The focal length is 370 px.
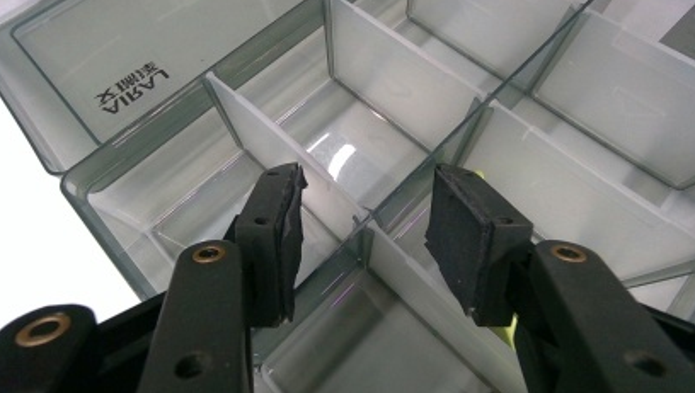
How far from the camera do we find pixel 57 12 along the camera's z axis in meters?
0.177

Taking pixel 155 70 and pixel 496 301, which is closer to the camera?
pixel 496 301

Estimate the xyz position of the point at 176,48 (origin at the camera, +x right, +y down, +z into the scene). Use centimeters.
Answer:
(-7.8, -6.8, 16.6)

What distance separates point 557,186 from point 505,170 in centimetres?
1.6

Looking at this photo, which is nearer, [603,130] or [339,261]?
[339,261]

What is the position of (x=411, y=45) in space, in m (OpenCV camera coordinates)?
(0.019, -0.045, 0.108)

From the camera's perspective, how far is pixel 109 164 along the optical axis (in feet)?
0.316

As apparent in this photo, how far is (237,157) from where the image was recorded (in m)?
0.141

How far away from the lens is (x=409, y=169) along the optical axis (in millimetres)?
138

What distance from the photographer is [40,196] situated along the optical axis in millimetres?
138

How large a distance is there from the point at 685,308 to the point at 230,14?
19.3 centimetres

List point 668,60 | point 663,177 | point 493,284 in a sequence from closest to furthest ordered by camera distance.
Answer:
point 493,284 → point 668,60 → point 663,177

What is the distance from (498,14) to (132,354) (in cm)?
15.0

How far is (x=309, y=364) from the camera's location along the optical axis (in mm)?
111

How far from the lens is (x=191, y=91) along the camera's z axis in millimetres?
102

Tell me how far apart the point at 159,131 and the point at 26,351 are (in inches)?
2.89

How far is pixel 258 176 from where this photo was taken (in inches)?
5.40
